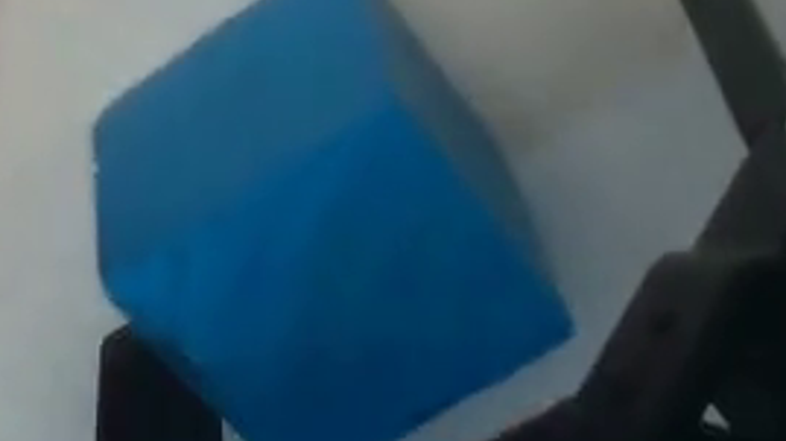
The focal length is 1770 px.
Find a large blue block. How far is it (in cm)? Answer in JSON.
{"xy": [325, 214], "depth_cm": 23.8}
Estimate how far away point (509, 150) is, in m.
0.288
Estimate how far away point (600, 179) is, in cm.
29.2
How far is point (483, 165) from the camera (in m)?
0.259
